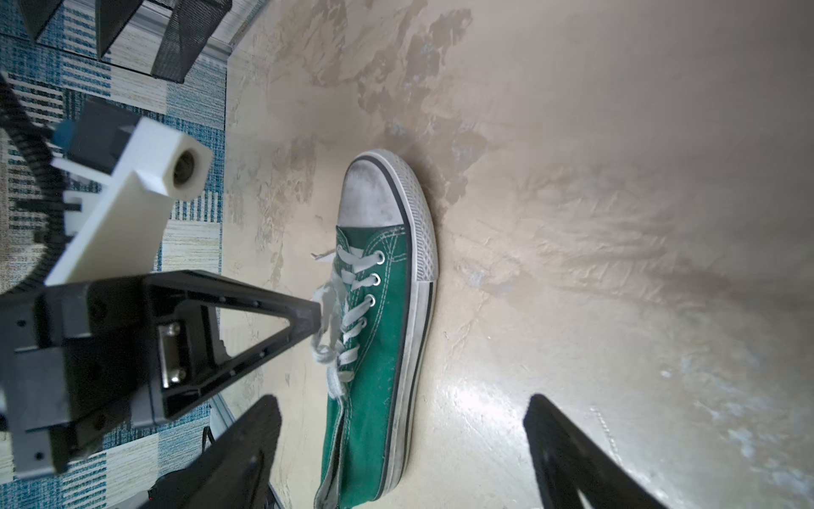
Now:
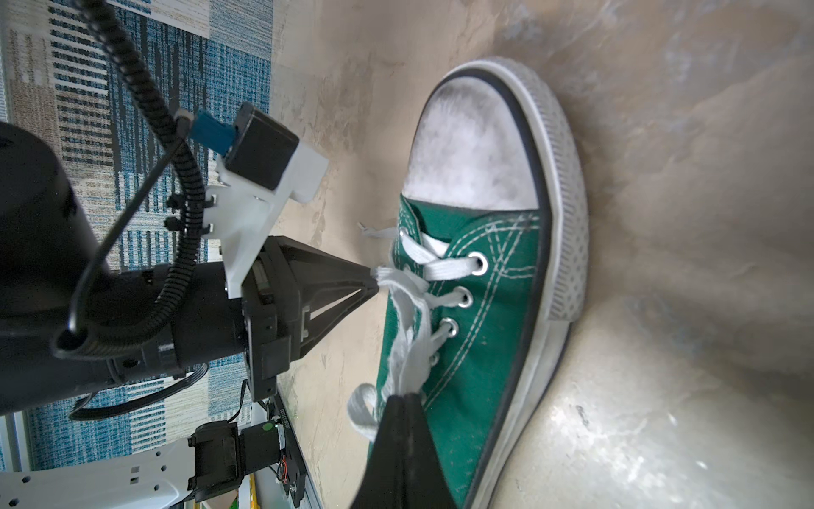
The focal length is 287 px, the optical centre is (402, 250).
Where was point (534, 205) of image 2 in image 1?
[401, 222]
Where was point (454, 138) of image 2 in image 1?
[361, 191]
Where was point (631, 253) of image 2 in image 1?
[453, 241]
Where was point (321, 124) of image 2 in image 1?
[276, 183]
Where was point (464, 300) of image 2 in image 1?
[376, 281]
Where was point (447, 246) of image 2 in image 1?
[362, 250]
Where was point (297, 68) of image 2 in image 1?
[252, 139]
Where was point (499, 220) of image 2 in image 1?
[385, 231]
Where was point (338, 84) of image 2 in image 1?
[289, 153]
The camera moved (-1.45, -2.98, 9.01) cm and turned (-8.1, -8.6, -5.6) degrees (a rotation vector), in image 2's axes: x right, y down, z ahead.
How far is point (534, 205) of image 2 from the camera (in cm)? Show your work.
Match in image 1: (401, 222)
Lens distortion: small
Without the rotation = (401, 222) rotated by (8.1, 8.6, 5.6) degrees = (450, 182)
Shift in x = 450 - 534 = -84 px
Pixels from centre = 450 - 402 = 48 px
Depth = (focal length · move right - pixels from centre · move ahead) / shift = (287 · (-1.45) - 48 · 9.01) / (-84) = (-416.15 - 432.48) / (-84) = -848.63 / (-84) = 10.1 cm
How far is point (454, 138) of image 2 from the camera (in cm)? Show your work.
Match in image 1: (361, 191)
Lens distortion: small
Without the rotation = (361, 191) rotated by (8.1, 8.6, 5.6) degrees = (412, 146)
Shift in x = 412 - 454 = -42 px
Pixels from centre = 412 - 402 = 10 px
Depth = (focal length · move right - pixels from centre · move ahead) / shift = (287 · (-1.45) - 10 · 9.01) / (-42) = (-416.15 - 90.1) / (-42) = -506.25 / (-42) = 12.1 cm
